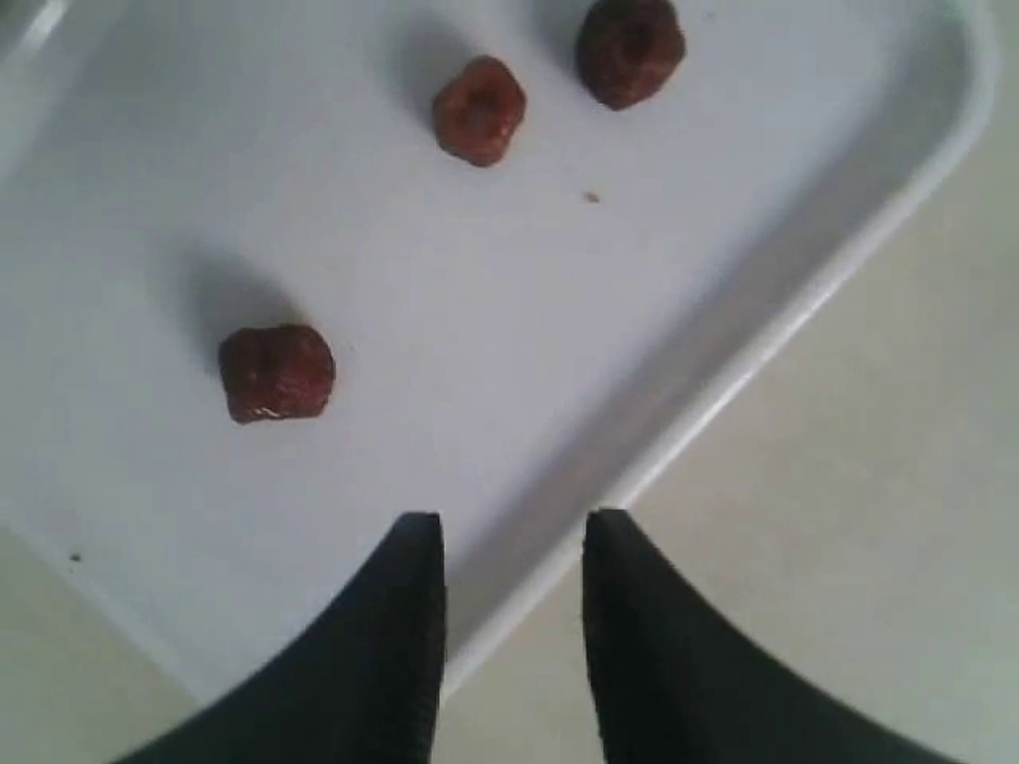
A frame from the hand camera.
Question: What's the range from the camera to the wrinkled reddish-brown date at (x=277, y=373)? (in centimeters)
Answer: About 18.8 centimeters

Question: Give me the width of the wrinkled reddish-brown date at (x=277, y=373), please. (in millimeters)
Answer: About 27 millimeters

